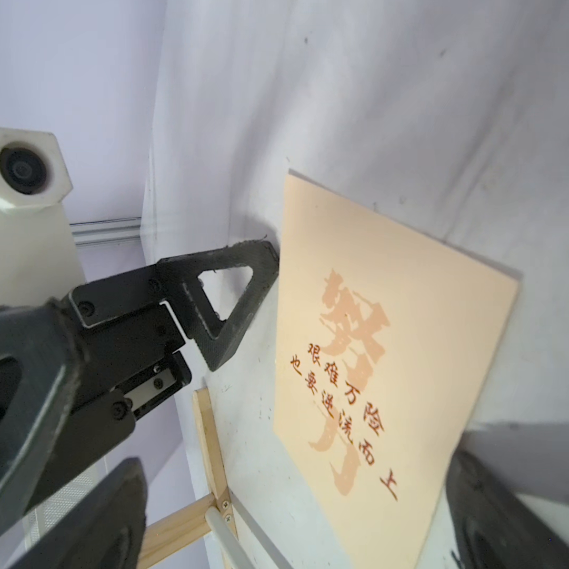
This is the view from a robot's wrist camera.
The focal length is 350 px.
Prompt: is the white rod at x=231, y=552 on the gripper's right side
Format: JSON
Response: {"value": false}

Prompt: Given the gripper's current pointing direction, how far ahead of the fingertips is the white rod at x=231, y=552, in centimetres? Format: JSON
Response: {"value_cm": 9.4}

